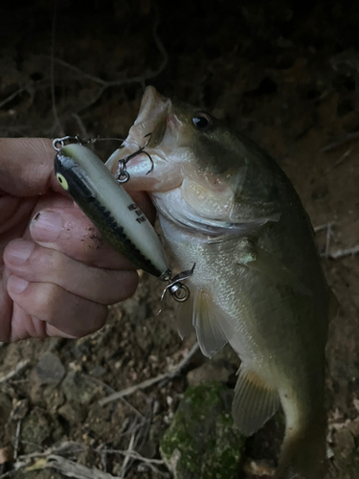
The scene depth at the stick @ [151, 379] is 0.32 meters.
From the viewpoint of this photo, the small rock @ [209, 374] is 0.31 meters away.
Along the optical axis, point [358, 180] is offset behind point [147, 255] by 0.17 meters.
The camera is separated from the fishing lure @ [114, 211] by 0.17 meters.
Point [324, 16] lies at roughly 0.36 meters from the camera.
A straight line from point [147, 255] to the small rock @ [209, 374] would be 0.15 meters long.
The stick @ [151, 379] and point [324, 16] sit about 0.26 meters from each other.
